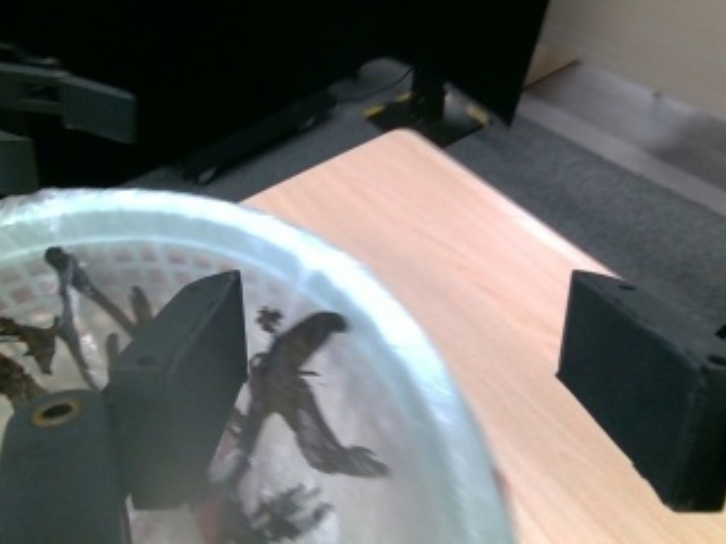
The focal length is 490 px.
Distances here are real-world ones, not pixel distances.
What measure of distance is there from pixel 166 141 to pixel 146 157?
71 millimetres

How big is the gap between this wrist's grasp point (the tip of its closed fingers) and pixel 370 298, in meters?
0.051

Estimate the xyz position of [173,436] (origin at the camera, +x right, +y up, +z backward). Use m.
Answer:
(-0.026, -0.022, -0.067)

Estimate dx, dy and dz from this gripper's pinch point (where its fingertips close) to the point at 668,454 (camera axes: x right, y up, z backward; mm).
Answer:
(37, -21, 40)

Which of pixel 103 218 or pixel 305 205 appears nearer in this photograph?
pixel 103 218

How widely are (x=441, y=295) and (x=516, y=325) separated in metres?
0.074

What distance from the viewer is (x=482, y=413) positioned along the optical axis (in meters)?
0.399

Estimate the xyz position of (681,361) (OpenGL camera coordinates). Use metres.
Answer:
(0.045, -0.013, -0.069)

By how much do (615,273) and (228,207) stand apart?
1.327 m

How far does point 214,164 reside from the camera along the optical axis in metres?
1.521

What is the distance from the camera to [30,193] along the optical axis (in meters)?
0.193

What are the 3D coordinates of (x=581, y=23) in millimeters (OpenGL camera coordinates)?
(657, 746, -1472)

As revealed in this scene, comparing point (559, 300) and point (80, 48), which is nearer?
point (559, 300)

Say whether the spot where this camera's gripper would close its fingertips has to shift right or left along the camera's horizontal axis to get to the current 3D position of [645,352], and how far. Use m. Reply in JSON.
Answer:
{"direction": "right", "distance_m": 0.035}

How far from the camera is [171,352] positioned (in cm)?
6.9

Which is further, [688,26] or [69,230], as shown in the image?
[688,26]

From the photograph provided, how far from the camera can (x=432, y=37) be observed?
59.98 inches

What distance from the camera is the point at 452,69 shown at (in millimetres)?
1533

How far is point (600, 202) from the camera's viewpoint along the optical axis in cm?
146.9

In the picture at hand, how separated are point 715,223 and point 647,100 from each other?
0.632 m

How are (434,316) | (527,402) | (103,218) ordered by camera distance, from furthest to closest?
(434,316) > (527,402) > (103,218)

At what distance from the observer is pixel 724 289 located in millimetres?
1259

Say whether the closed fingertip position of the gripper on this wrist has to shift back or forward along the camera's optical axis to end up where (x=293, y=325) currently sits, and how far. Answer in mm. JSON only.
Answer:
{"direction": "forward", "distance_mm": 68}

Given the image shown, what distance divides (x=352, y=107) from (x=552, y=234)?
4.654 ft

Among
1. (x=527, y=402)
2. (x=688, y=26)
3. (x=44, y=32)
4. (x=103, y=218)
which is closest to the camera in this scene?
(x=103, y=218)

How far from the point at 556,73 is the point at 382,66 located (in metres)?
0.694

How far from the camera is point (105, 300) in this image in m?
0.204
